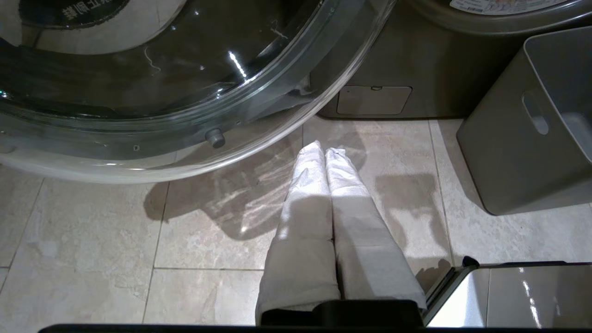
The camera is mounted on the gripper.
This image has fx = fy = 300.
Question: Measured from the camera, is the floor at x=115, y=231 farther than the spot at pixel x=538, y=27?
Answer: Yes

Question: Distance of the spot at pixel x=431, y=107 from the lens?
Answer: It's about 73.1 centimetres away.

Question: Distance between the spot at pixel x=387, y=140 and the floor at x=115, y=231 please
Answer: My estimate is 69.7 centimetres.

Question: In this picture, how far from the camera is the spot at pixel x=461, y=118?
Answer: About 79.4 centimetres.

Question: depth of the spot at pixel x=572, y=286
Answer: Its depth is about 39.8 centimetres.

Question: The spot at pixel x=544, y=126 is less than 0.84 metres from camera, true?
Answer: Yes

